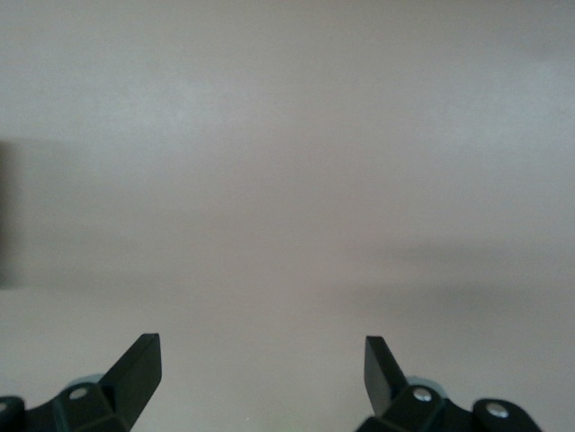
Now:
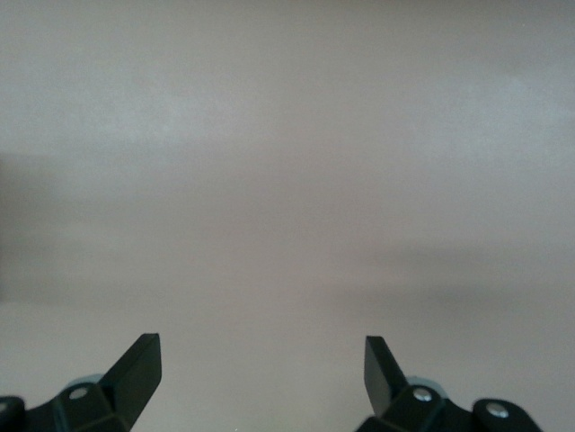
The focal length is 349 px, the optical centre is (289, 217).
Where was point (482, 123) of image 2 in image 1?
[507, 111]
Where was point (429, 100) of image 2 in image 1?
[451, 86]
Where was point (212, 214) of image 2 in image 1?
[226, 202]
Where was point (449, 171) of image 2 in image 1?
[471, 161]
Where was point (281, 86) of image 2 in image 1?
[299, 71]
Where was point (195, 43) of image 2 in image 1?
[211, 26]
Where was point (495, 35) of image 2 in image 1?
[524, 18]
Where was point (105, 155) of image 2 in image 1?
[119, 141]
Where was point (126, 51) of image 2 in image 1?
[140, 34]
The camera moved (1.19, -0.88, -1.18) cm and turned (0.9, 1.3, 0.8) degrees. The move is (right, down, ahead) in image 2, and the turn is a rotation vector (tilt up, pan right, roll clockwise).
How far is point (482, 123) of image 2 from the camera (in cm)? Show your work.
Match in image 1: (507, 111)
Lens distortion: small
Corrected for the turn = (507, 111) rotated by (-0.9, -1.3, -0.8) degrees = (494, 115)
Disparity in x = 494 − 482 = 12 px
Pixels from centre = 494 − 289 = 205 px
Depth = (focal length × move right − pixels from centre × move ahead) / disparity = (349 × 1.19 − 205 × (-1.18)) / 12 = (415.31 − (-241.9)) / 12 = 657.21 / 12 = 54.8 cm
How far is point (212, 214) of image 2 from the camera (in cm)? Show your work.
Match in image 1: (226, 202)
Lens distortion: small
Corrected for the turn = (226, 202) rotated by (-0.9, -1.3, -0.8) degrees = (218, 208)
Disparity in x = 218 − 212 = 6 px, too small to triangulate
Estimated depth ≈ 56.5 cm
